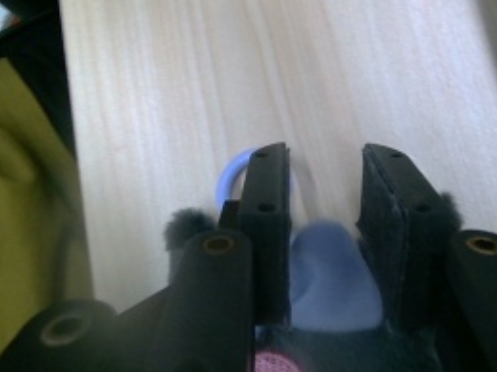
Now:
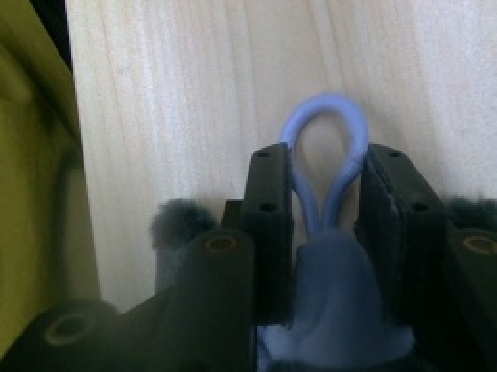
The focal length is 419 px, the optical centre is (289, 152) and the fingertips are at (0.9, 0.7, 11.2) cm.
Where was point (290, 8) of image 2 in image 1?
[253, 90]
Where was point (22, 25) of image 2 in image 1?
[25, 116]
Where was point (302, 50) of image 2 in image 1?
[264, 122]
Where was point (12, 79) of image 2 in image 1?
[17, 163]
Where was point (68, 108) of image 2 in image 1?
[67, 187]
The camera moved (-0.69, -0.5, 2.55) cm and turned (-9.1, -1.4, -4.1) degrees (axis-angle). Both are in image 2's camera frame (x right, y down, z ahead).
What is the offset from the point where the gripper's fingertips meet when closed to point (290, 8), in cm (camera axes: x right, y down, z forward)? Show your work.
Match in image 1: (253, 90)
Lens distortion: small
Without the rotation = (253, 90) rotated by (9.1, 1.4, 4.1) degrees = (269, 18)
Disparity in x = 269 − 290 = -21 px
Pixels from centre = 269 − 289 = -20 px
Depth = (focal length × move right − pixels from centre × move ahead) / disparity = (419 × (-0.69) − (-20) × 2.55) / (-21) = (-289.11 − (-51)) / (-21) = -238.11 / (-21) = 11.3 cm
Right of the camera = (x − centre x) × depth / focal length = (290 − 289) × 11.3 / 419 = 0.0 cm
Down from the camera = (y − centre y) × depth / focal length = (8 − 152) × 11.3 / 419 = -3.9 cm
From the fingertips = (right, down, depth) − fingertips = (0.0, -3.9, 11.3) − (0.9, 0.7, 11.2) = (-0.9, -4.6, 0.1) cm
Between the fingers? no
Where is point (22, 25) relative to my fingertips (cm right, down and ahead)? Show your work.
Match in image 1: (25, 116)
Lens distortion: small
Without the rotation = (25, 116) rotated by (9.1, 1.4, 4.1) degrees = (37, 30)
Disparity in x = 37 − 22 = 15 px
Pixels from centre = 37 − 289 = -252 px
Depth = (focal length × move right − pixels from centre × move ahead) / disparity = (419 × (-0.69) − (-252) × 2.55) / 15 = (-289.11 − (-642.6)) / 15 = 353.49 / 15 = 23.6 cm
Right of the camera ≈ -15.2 cm
Down from the camera ≈ -7.3 cm
From the fingertips = (right, down, depth) − fingertips = (-15.2, -7.3, 23.6) − (0.9, 0.7, 11.2) = (-16.1, -8.0, 12.4) cm
Between the fingers? no
